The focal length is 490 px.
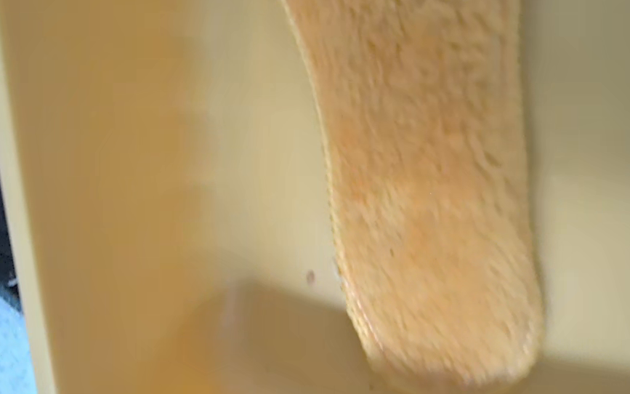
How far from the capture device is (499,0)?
12.4 cm

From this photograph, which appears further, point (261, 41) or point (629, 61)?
point (261, 41)

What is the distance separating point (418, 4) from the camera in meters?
0.13

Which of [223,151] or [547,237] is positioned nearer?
[547,237]

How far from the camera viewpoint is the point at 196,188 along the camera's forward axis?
15.9 centimetres

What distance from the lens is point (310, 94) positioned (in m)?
0.15

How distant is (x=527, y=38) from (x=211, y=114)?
0.09 meters

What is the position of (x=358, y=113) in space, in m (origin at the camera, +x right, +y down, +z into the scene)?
(0.012, -0.021, 0.140)

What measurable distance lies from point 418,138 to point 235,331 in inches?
3.56

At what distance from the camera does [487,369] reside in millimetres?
145

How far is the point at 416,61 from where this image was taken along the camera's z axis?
13.2 cm

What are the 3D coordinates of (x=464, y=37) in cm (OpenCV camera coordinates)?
(3.7, -3.6, 12.6)

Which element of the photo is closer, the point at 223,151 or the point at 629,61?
the point at 629,61

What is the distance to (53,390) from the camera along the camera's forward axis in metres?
0.12

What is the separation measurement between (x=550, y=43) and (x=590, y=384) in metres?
0.09

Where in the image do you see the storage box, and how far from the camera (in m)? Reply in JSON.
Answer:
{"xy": [94, 181], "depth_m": 0.128}

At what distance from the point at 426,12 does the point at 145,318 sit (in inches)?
4.43

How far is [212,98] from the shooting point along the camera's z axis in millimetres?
158
